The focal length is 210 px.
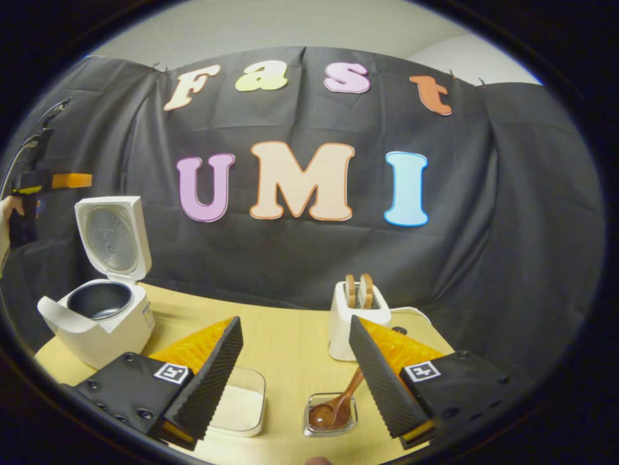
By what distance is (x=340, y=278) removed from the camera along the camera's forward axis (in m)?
0.737

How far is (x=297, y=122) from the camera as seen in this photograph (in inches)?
26.98

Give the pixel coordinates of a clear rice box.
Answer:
(238, 408)

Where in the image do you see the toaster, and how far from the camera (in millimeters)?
(356,310), 416 millimeters

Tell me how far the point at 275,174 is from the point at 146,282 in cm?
76.9

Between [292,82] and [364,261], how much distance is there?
0.881 m

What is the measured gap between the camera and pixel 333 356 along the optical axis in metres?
0.404

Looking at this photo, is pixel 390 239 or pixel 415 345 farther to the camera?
pixel 390 239

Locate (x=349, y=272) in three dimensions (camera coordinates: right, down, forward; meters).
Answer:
(0.145, 0.162, 0.729)

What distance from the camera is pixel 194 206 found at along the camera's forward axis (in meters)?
0.694

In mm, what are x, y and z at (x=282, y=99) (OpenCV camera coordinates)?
(-100, -611, 666)

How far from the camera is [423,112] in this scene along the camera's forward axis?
66.9 cm

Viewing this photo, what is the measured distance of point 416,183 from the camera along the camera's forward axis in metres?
0.681

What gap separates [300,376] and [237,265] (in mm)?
530

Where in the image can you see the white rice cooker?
(101,320)

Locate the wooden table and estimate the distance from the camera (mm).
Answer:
(285, 336), 507 mm

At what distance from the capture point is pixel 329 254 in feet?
2.403

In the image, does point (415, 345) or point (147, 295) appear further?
point (147, 295)

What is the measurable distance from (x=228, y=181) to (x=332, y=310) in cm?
60.9

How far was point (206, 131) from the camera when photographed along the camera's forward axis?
0.626 m

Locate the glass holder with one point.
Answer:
(331,413)

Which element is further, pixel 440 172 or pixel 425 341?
pixel 440 172
